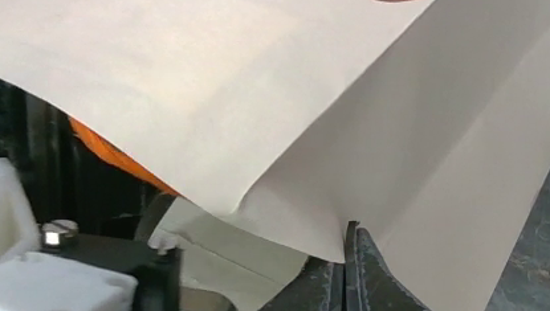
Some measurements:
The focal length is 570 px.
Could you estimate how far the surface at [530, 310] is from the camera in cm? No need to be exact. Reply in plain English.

The surface at [530, 310] is at a depth of 30 cm.

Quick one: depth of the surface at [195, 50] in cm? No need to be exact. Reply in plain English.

In camera coordinates, the surface at [195, 50] has a depth of 14 cm.

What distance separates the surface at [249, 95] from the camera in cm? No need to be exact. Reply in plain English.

The z-distance from the camera to the surface at [249, 95] is 13 cm.

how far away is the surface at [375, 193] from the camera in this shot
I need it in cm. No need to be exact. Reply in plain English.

By my estimate, the surface at [375, 193] is 14 cm from the camera.

